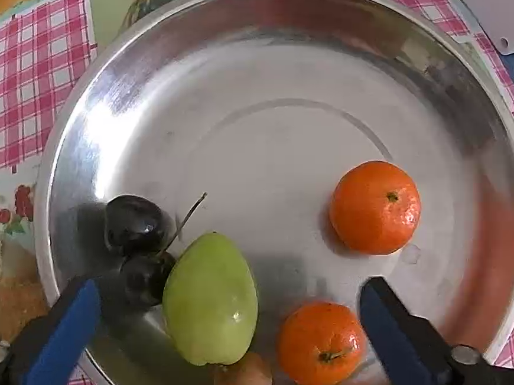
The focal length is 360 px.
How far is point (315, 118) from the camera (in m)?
0.181
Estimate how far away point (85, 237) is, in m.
0.159
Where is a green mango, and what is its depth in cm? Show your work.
Position in the image: (209, 297)
Edges: (162, 298), (257, 298)
Size in the image = 257 - 162 = 95 px
Actual size ~ 3.7 cm
Distance = focal length * actual size / size in the image = 360 * 3.7 / 95 = 14.0 cm
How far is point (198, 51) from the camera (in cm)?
18.4
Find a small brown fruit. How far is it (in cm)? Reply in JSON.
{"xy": [242, 382], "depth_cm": 13.0}
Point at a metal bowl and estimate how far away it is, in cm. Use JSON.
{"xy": [249, 92], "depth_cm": 18.6}
